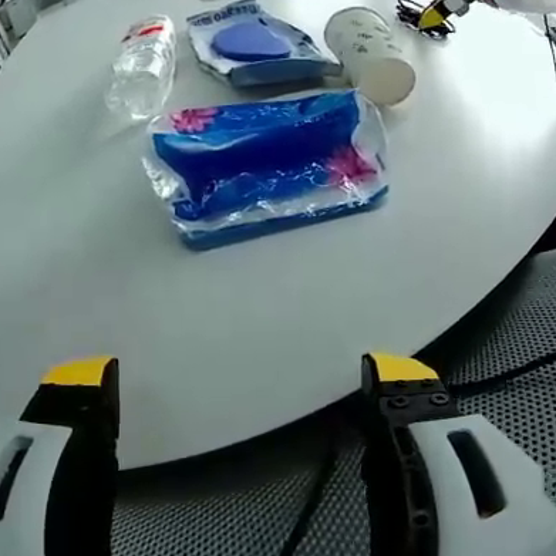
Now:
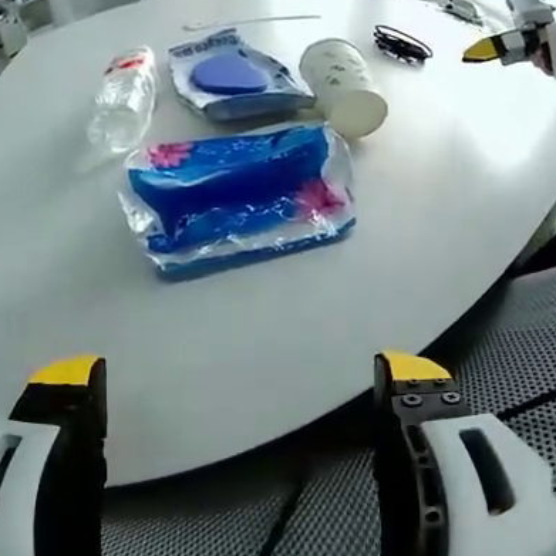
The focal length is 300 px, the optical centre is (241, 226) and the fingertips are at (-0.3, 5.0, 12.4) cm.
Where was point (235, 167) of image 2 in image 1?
[264, 130]
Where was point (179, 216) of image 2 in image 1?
[207, 182]
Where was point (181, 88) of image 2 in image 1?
[202, 55]
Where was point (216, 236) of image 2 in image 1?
[246, 202]
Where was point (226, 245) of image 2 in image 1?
[256, 211]
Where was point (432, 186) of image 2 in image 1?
[464, 158]
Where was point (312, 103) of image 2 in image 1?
[338, 70]
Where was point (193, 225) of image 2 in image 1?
[221, 191]
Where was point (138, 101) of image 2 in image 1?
[159, 67]
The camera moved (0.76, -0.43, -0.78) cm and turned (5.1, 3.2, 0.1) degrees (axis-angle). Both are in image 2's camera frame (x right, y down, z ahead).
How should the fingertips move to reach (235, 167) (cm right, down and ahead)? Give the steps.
Match in image 1: (264, 130)
Lens distortion: too large to triangulate
Depth ≈ 17.8 cm
Right of the camera = (x − centre x) × depth ÷ focal length = (235 − 241) × 17.8 ÷ 300 = -0.4 cm
Down from the camera = (y − centre y) × depth ÷ focal length = (167 − 226) × 17.8 ÷ 300 = -3.5 cm
Offset = (right, down, depth) − fingertips = (-0.4, -3.5, 17.8) − (-0.3, 5.0, 12.4) = (-0.1, -8.5, 5.4) cm
Between the fingers? no
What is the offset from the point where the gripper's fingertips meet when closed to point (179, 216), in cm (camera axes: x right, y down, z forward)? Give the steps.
Match in image 1: (207, 182)
Lens distortion: small
Without the rotation = (207, 182) rotated by (-5.1, -3.2, -0.1) degrees = (190, 209)
Disparity in x = 190 − 179 = 11 px
Pixels from centre = 190 − 241 = -51 px
Depth = (focal length × move right − pixels from centre × move ahead) ÷ disparity = (300 × 0.76 − (-51) × (-0.78)) ÷ 11 = (228 − 39.78) ÷ 11 = 188.22 ÷ 11 = 17.1 cm
Right of the camera = (x − centre x) × depth ÷ focal length = (179 − 241) × 17.1 ÷ 300 = -3.5 cm
Down from the camera = (y − centre y) × depth ÷ focal length = (216 − 226) × 17.1 ÷ 300 = -0.6 cm
Offset = (right, down, depth) − fingertips = (-3.5, -0.6, 17.1) − (-0.3, 5.0, 12.4) = (-3.2, -5.6, 4.7) cm
Between the fingers? no
